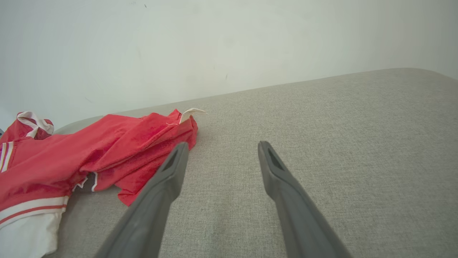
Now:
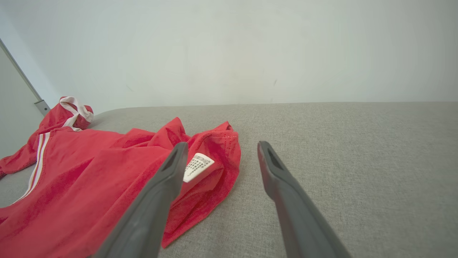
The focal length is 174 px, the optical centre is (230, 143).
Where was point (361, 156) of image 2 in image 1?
[279, 119]
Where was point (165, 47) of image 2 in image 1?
[119, 55]
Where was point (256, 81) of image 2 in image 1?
[209, 77]
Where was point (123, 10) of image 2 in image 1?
[71, 24]
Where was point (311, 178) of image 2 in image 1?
[241, 140]
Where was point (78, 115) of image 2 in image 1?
[38, 128]
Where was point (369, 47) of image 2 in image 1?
[296, 37]
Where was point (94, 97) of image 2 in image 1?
[51, 112]
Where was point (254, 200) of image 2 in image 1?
[198, 162]
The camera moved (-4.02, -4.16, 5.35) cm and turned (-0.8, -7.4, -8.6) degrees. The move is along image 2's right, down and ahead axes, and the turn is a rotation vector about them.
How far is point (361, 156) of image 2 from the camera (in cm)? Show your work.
In image 1: (279, 119)
Lens distortion: small
With the camera's turn undone = (279, 119) rotated by (0.8, 7.4, 8.6) degrees = (308, 125)
Disparity in x = 308 - 361 = -53 px
Pixels from centre = 308 - 230 = 78 px
Depth = (focal length * move right - pixels from centre * move ahead) / disparity = (174 * (-4.02) - 78 * 5.35) / (-53) = (-699.48 - 417.3) / (-53) = -1116.78 / (-53) = 21.1 cm
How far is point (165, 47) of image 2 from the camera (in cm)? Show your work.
In image 1: (119, 55)
Lens distortion: small
With the camera's turn undone = (119, 55) rotated by (0.8, 7.4, 8.6) degrees = (161, 45)
Disparity in x = 161 - 165 = -4 px, too small to triangulate
Estimated depth ~ 56.9 cm
